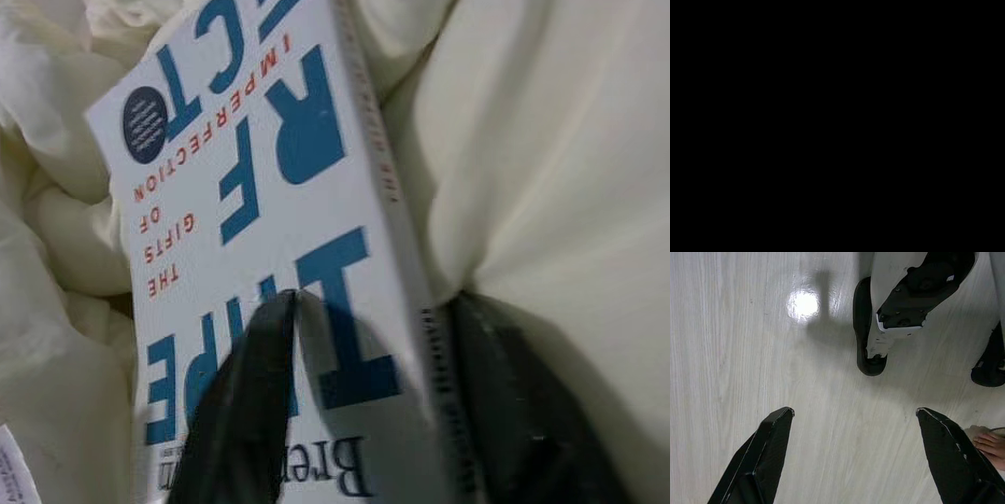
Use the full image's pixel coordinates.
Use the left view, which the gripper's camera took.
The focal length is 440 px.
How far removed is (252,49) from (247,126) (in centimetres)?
2.4

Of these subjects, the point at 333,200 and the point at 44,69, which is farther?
the point at 44,69

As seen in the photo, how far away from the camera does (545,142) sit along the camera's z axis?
92 mm

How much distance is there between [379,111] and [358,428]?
81mm

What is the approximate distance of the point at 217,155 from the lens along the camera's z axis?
146mm

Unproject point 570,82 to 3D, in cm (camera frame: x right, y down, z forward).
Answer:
(4.8, -3.4, 8.7)

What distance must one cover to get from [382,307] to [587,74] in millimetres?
63

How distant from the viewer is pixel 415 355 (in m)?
0.092

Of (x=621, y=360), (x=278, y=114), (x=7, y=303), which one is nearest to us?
(x=621, y=360)

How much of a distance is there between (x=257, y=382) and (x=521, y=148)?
74 mm

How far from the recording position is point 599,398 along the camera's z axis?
0.272 ft

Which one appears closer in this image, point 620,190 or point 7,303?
point 620,190

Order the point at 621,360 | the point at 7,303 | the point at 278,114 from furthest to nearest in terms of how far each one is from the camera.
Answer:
the point at 7,303
the point at 278,114
the point at 621,360

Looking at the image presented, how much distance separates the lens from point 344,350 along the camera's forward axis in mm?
103

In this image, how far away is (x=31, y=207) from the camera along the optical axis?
229 mm

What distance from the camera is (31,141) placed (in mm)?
230

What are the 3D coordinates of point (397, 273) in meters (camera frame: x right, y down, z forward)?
(0.014, 0.005, 0.095)

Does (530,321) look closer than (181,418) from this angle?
Yes

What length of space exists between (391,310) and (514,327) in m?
0.025

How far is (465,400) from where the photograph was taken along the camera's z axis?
9.1 cm

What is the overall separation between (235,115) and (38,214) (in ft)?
0.496

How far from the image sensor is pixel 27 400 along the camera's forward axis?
0.525 ft

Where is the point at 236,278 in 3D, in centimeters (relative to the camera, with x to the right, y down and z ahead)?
(-3.1, 0.8, 13.5)
